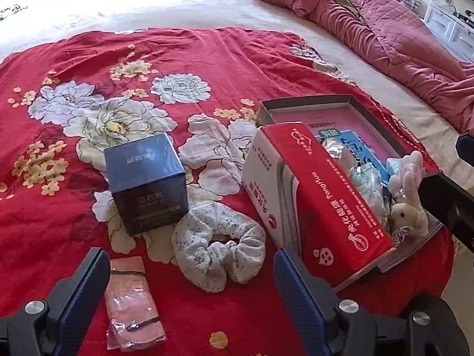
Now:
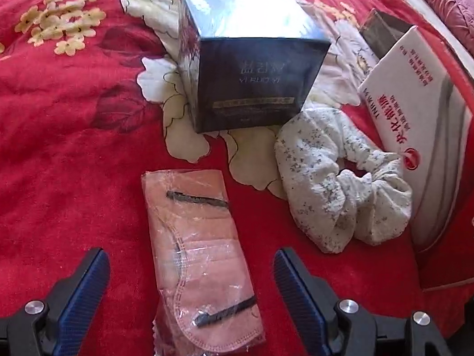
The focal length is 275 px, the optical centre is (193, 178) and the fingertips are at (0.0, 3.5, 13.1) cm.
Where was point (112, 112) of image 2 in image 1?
[80, 231]
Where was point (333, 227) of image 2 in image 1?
[206, 277]
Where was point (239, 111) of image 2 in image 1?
[151, 219]
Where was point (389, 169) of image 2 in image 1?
[247, 234]
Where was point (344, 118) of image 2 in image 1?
[220, 207]
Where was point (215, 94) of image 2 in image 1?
[130, 215]
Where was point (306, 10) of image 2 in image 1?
[203, 125]
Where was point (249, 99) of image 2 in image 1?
[152, 213]
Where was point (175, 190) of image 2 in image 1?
[114, 269]
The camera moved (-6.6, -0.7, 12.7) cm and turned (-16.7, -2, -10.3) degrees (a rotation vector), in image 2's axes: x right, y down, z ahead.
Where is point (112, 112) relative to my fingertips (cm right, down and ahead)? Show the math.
In image 1: (80, 231)
Lens distortion: too large to triangulate
Depth ≈ 16.2 cm
Right of the camera ≈ -5.1 cm
Down from the camera ≈ -4.1 cm
Offset = (right, down, depth) − fingertips = (-5.1, -4.1, 16.2) − (0.0, 3.5, 13.1) = (-5.1, -7.6, 3.1) cm
Would closing now pinch that exact spot? no
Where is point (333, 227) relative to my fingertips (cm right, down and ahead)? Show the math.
In image 1: (206, 277)
Lens distortion: too large to triangulate
Depth ≈ 14.0 cm
Right of the camera ≈ 8.0 cm
Down from the camera ≈ 2.8 cm
Offset = (right, down, depth) − fingertips = (8.0, 2.8, 14.0) − (0.0, 3.5, 13.1) = (8.0, -0.7, 0.9) cm
Would closing now pinch that exact spot? no
